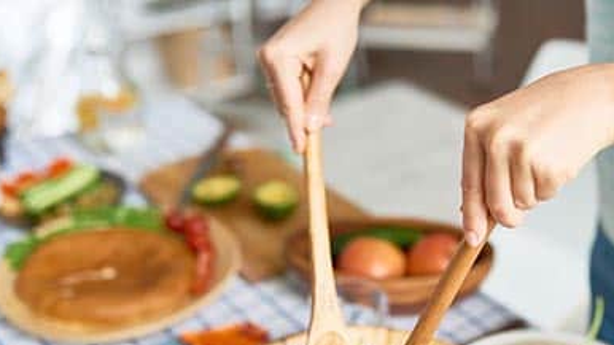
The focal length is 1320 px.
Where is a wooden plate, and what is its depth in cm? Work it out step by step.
Pixel: (112, 334)
Opposite edges: (10, 321), (236, 271)
Apparent size = √((236 − 10)² + (321 − 271)²) = 231 px
Actual size ≈ 23.8 cm
Distance = focal length × actual size / apparent size = 1320 × 23.8 / 231 = 136.0 cm
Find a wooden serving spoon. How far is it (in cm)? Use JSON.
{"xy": [322, 259], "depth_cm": 115.6}
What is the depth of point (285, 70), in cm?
117.6
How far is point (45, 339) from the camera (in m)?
1.349
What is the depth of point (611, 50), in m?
1.276
